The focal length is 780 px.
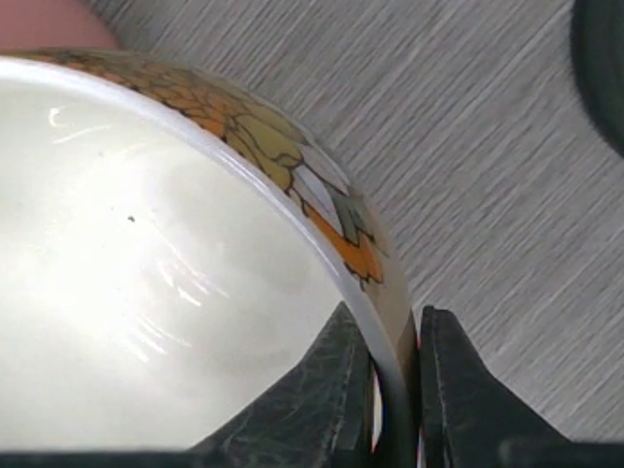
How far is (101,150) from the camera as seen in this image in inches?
6.36

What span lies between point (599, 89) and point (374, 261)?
0.559ft

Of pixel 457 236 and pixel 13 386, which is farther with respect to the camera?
pixel 457 236

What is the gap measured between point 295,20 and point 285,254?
0.143 meters

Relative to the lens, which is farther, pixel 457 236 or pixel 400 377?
pixel 457 236

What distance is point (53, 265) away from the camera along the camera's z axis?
0.174m

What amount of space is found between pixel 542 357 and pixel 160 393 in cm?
16.1

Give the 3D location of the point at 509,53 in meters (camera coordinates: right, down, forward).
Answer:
(0.071, -0.064, 0.270)

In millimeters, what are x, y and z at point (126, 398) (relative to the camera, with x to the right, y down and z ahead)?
(-40, 37, 180)

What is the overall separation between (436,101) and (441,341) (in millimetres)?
174

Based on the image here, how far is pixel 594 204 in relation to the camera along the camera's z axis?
0.271m

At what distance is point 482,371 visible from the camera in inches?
4.15

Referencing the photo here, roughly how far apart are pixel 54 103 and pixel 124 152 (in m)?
0.020

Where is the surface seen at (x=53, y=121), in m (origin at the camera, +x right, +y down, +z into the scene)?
(-0.048, -0.021, 0.153)

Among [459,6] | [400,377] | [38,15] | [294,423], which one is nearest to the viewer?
[294,423]

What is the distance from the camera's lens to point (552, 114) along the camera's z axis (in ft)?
0.884

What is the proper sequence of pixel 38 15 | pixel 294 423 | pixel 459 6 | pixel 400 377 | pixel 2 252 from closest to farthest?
pixel 294 423
pixel 400 377
pixel 2 252
pixel 38 15
pixel 459 6

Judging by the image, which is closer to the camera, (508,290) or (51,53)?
(51,53)

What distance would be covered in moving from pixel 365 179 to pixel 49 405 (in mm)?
151

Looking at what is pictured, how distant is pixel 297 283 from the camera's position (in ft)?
0.562

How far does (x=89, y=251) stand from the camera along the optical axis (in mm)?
175

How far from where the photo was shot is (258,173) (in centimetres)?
10.7

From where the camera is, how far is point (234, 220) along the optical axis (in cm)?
17.1
